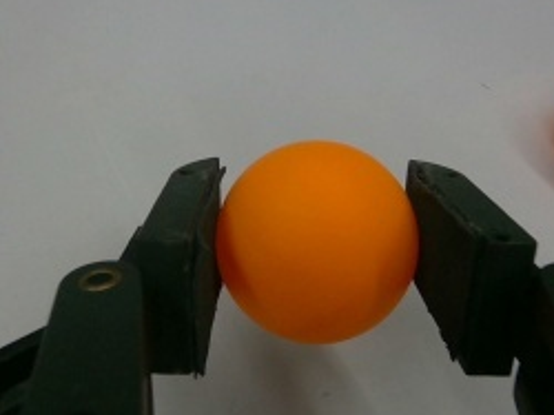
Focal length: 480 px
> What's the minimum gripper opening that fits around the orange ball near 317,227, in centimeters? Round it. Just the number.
4
